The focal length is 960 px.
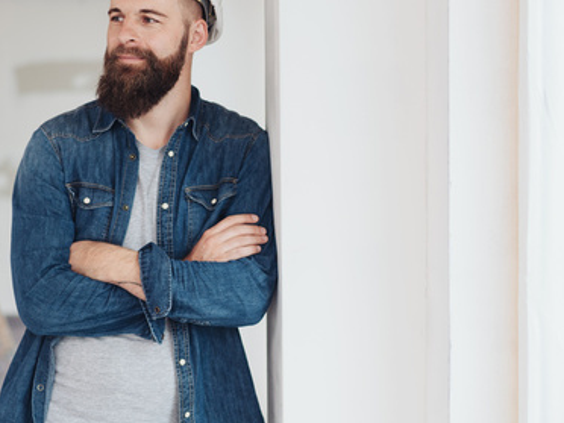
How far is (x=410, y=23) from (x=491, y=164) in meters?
0.30

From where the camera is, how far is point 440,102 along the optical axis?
4.45ft

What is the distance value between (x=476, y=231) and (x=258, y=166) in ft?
1.48

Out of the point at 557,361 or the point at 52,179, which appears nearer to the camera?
the point at 557,361

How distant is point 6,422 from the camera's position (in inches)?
63.5

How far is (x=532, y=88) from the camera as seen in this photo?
1235 millimetres

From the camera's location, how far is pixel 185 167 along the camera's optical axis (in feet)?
5.32

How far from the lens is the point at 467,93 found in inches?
51.1

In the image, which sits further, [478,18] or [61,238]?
[61,238]

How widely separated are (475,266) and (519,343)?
0.39 feet

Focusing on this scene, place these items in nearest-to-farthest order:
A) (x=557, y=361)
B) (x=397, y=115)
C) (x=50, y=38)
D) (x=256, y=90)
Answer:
(x=557, y=361)
(x=397, y=115)
(x=256, y=90)
(x=50, y=38)

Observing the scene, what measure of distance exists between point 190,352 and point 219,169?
308mm

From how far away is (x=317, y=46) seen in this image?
1.47 m

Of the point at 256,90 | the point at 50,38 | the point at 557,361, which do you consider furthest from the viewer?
the point at 50,38

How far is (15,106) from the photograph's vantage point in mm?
6295

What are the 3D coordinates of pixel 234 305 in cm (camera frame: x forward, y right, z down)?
(153, -7, 15)

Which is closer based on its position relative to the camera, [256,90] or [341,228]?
[341,228]

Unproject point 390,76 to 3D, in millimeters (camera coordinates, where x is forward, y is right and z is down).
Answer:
(1478, 169, -210)

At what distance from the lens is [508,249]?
1.31 meters

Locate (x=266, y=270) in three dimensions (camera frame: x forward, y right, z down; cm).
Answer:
(156, -3, 10)

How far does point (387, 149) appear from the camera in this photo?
1.49 m

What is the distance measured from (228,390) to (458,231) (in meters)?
0.54

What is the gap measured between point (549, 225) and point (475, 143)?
0.16 m
